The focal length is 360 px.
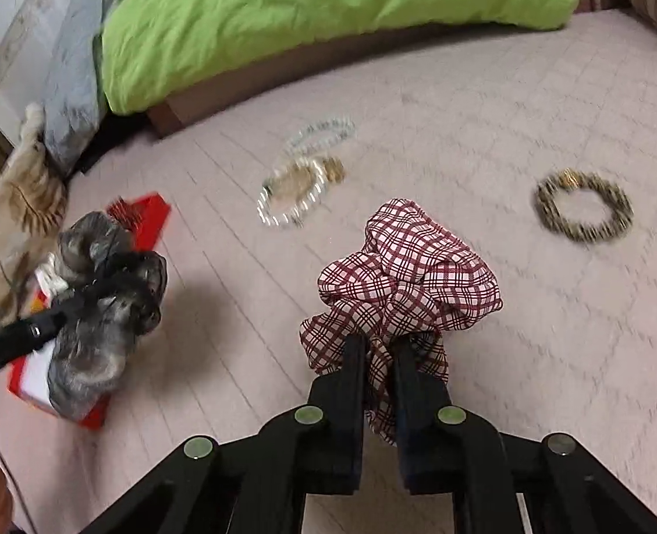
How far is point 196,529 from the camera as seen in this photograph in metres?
0.051

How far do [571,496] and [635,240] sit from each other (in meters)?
0.182

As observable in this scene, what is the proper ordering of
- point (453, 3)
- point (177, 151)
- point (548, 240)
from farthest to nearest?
point (177, 151) > point (453, 3) > point (548, 240)

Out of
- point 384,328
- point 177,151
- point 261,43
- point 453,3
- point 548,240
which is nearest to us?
point 384,328

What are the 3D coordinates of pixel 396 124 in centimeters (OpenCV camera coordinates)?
(5.9, -12.9, 30.2)

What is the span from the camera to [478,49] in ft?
1.079

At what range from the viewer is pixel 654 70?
20.2 cm

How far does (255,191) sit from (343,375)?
0.270 metres

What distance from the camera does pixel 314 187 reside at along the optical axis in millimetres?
290

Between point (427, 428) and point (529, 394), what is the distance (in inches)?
4.10

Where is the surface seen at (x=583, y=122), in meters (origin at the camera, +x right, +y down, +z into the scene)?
(0.197, -0.113, 0.211)

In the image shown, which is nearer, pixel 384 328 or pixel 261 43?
pixel 384 328

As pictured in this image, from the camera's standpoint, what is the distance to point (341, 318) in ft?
0.418

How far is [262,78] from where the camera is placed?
1.580 ft

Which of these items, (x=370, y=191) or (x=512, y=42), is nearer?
(x=370, y=191)

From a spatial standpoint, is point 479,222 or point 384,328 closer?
point 384,328

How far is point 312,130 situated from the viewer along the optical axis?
13.90 inches

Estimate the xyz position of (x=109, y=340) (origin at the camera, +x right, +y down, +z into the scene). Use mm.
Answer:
(-115, 39, 158)

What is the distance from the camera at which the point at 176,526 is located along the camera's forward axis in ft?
0.155

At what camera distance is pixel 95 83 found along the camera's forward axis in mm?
480

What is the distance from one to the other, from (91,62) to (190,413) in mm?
628

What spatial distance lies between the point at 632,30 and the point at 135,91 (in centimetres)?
70.8
